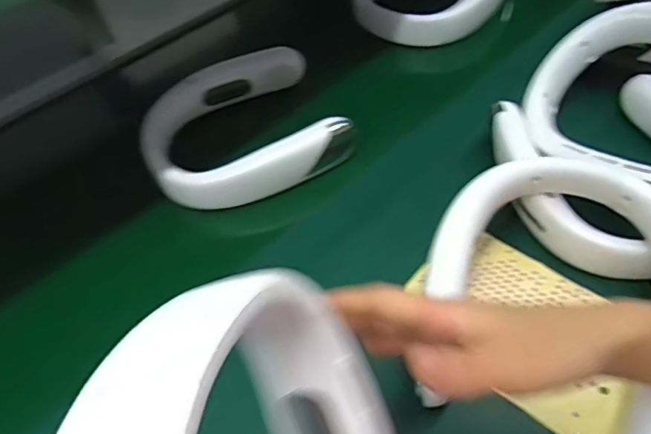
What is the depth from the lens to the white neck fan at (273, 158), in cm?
58.2
